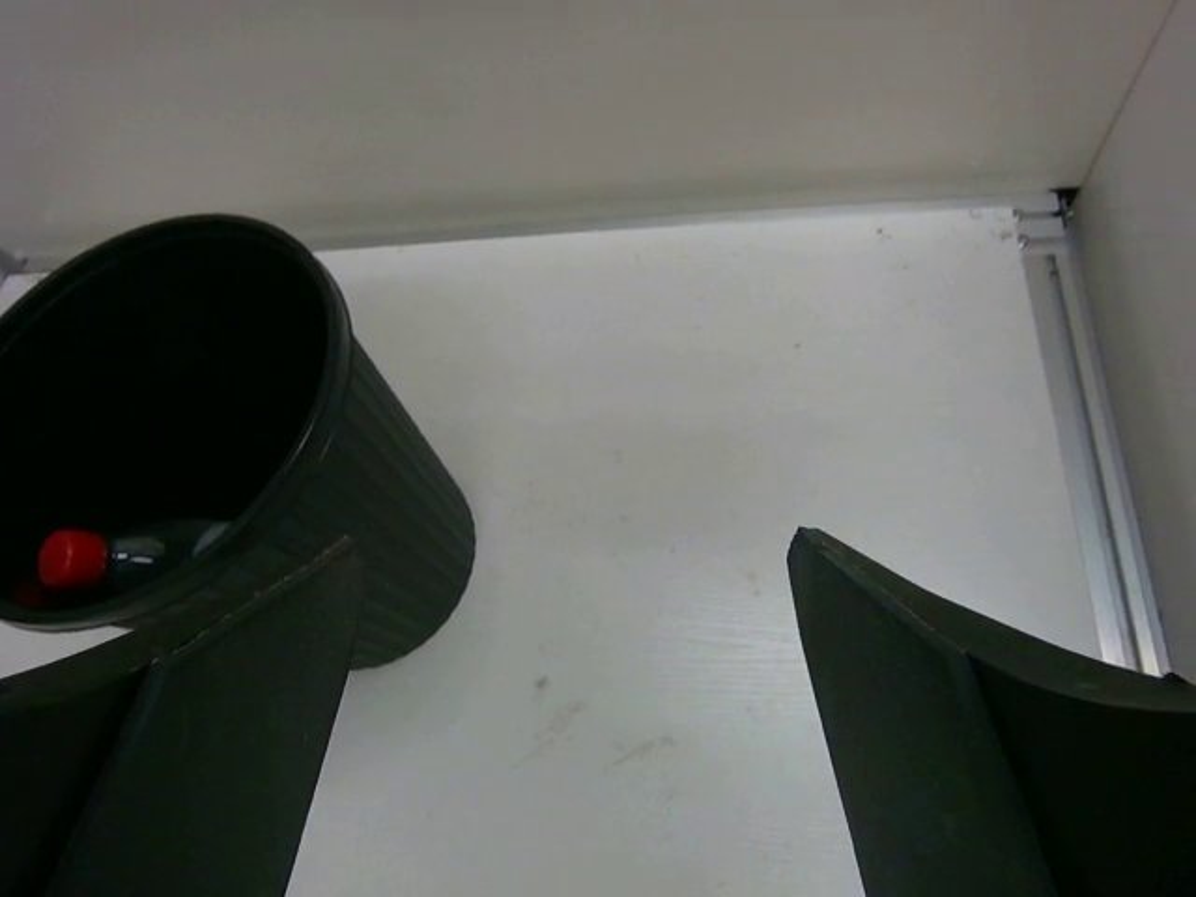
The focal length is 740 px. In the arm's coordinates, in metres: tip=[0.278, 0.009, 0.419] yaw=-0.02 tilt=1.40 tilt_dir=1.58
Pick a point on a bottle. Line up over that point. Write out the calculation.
Bottle: at (77, 559)
Going straight down, the gripper lands at: (708, 779)
Offset right in the picture ~ -0.306 m
Offset up in the picture ~ 0.088 m
Picture right, in the arm's axes = (cos(yaw), sin(yaw)) = (cos(-0.02), sin(-0.02)) = (1.000, -0.020)
Picture up, in the arm's axes = (-sin(yaw), cos(yaw)) = (0.020, 1.000)
Move = offset right * picture right + offset up * picture up = -0.306 * (1.000, -0.020) + 0.088 * (0.020, 1.000) = (-0.304, 0.094) m
New position = tip + move = (0.278, 0.009) + (-0.304, 0.094) = (-0.026, 0.103) m
Length of the move = sqrt((-0.304)**2 + 0.094**2) = 0.318 m
Lined up before the move (within 0.02 m)? 0.318 >= 0.02, so no
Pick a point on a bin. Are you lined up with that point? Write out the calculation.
Bin: at (189, 374)
Going straight down, the gripper lands at: (708, 779)
Offset right in the picture ~ -0.311 m
Offset up in the picture ~ 0.234 m
Picture right, in the arm's axes = (cos(yaw), sin(yaw)) = (cos(-0.02), sin(-0.02)) = (1.000, -0.020)
Picture up, in the arm's axes = (-sin(yaw), cos(yaw)) = (0.020, 1.000)
Move = offset right * picture right + offset up * picture up = -0.311 * (1.000, -0.020) + 0.234 * (0.020, 1.000) = (-0.306, 0.240) m
New position = tip + move = (0.278, 0.009) + (-0.306, 0.240) = (-0.028, 0.249) m
Length of the move = sqrt((-0.306)**2 + 0.240**2) = 0.389 m
Lined up (within 0.02 m)? 0.389 >= 0.02, so no
